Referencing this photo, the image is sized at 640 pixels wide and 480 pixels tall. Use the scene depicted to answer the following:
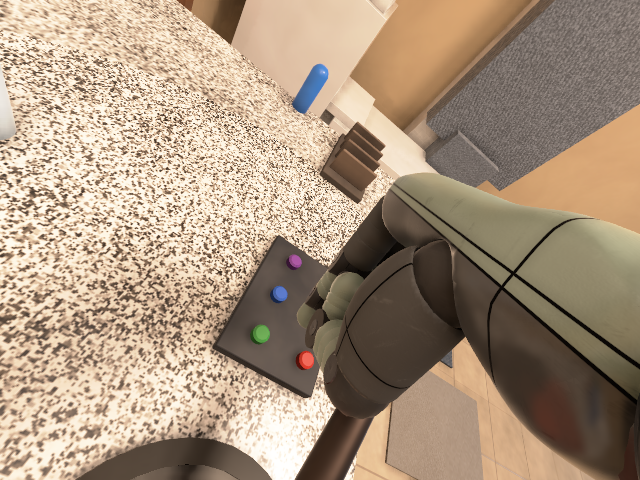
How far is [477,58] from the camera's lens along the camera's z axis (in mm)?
1386

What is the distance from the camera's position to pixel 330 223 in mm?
416

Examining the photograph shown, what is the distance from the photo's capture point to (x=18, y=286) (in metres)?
0.202

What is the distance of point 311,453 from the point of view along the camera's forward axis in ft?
0.527

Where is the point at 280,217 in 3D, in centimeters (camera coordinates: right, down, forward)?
(-5.0, -2.9, 36.9)

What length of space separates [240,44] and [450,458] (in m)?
2.031

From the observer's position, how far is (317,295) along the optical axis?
0.596 feet

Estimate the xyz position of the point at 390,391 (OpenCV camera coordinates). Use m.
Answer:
(0.024, 0.053, 0.101)

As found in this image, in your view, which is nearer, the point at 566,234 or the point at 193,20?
the point at 566,234

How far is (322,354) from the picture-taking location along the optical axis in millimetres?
133

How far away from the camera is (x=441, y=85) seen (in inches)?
60.47

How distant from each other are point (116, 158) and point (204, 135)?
0.360ft

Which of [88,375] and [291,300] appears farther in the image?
[291,300]

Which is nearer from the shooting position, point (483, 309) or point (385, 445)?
point (483, 309)

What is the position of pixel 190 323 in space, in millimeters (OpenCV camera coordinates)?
(-112, 72, 250)

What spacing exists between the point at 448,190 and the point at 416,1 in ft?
5.540

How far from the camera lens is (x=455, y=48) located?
4.644 ft

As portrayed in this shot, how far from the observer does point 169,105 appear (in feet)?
1.180

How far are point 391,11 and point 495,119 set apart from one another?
0.684 meters

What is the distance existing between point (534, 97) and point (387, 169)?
69.9 centimetres

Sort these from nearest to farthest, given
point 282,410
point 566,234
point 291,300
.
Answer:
1. point 566,234
2. point 282,410
3. point 291,300

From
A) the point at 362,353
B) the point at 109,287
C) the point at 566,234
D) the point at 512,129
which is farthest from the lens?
the point at 512,129

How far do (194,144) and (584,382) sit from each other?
386 millimetres
